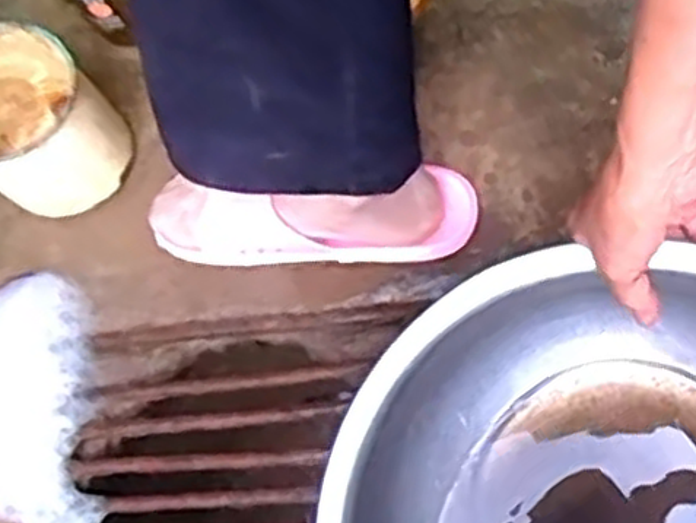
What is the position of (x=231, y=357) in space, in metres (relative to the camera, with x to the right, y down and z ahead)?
(-0.085, 0.074, 0.751)

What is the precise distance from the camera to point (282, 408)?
0.725m

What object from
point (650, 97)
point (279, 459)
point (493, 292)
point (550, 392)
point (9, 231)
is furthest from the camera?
point (9, 231)

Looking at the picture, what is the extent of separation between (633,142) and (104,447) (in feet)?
1.580

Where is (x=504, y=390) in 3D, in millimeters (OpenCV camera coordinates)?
(105, 87, 622)

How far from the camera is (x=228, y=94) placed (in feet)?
1.932

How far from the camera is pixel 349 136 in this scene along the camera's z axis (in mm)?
603

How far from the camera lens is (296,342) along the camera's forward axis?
0.743m

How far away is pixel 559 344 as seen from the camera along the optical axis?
610 millimetres

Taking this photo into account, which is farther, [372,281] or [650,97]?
[372,281]

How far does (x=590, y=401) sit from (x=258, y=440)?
0.831 feet

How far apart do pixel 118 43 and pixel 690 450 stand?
1.894 ft

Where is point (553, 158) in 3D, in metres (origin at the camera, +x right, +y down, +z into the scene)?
(0.165, -0.083, 0.737)

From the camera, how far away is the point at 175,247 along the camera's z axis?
2.529 feet

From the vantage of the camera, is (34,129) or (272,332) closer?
(272,332)

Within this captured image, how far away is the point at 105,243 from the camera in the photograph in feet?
2.634

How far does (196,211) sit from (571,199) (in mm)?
286

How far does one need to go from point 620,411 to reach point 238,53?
13.11 inches

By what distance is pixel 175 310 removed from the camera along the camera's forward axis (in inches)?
30.21

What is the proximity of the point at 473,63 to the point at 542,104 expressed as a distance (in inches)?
2.89

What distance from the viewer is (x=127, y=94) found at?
33.40 inches

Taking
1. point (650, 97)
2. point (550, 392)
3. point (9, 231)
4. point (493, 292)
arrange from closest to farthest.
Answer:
point (650, 97) < point (493, 292) < point (550, 392) < point (9, 231)
